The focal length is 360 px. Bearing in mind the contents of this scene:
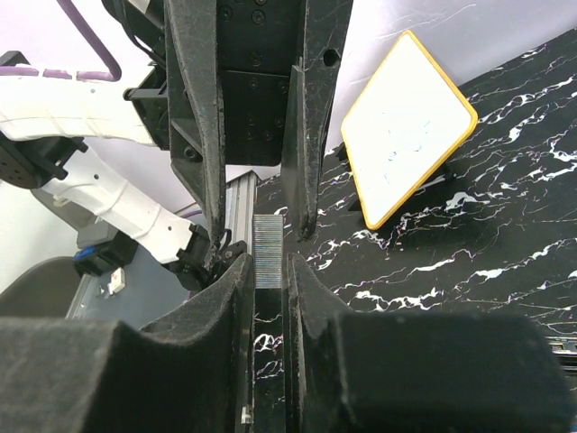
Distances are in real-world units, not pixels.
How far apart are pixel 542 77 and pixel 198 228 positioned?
604mm

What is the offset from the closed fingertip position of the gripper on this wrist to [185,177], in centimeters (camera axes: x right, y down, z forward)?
(-4.3, -3.8, 2.5)

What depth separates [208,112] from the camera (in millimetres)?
137

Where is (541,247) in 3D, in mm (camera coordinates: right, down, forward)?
(297, 33, 413)

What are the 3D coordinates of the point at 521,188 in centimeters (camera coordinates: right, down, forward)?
(31.2, -4.3, 47.1)

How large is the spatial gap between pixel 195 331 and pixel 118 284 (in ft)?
2.88

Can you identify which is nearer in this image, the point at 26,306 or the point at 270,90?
the point at 270,90

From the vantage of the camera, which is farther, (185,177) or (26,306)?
(26,306)

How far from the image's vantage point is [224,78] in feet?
0.55

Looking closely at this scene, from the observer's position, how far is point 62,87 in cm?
31.4

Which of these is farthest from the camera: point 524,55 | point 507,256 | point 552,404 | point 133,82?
point 524,55

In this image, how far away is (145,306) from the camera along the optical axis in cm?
75.0

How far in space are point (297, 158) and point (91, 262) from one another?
904 millimetres

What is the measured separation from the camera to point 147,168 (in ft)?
2.74

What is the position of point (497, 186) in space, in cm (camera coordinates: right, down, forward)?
(29.0, -4.7, 49.1)

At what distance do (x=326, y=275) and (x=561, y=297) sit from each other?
0.957 feet

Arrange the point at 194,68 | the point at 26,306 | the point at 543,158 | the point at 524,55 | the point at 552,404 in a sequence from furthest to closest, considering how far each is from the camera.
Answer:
1. the point at 26,306
2. the point at 524,55
3. the point at 543,158
4. the point at 194,68
5. the point at 552,404

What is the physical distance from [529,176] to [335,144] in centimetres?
39.2

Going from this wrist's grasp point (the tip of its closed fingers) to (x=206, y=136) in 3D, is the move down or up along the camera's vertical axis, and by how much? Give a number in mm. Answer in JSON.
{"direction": "up", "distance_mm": 49}

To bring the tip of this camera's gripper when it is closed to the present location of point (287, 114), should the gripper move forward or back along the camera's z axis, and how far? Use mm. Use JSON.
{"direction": "forward", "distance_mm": 28}

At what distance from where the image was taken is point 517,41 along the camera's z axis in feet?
2.09

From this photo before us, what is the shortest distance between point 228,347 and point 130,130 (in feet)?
0.96

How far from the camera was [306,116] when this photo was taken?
14.8 centimetres

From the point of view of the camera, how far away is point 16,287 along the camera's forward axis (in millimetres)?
1070

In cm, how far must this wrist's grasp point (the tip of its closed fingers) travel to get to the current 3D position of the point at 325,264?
42.6

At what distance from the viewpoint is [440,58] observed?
65.8 cm
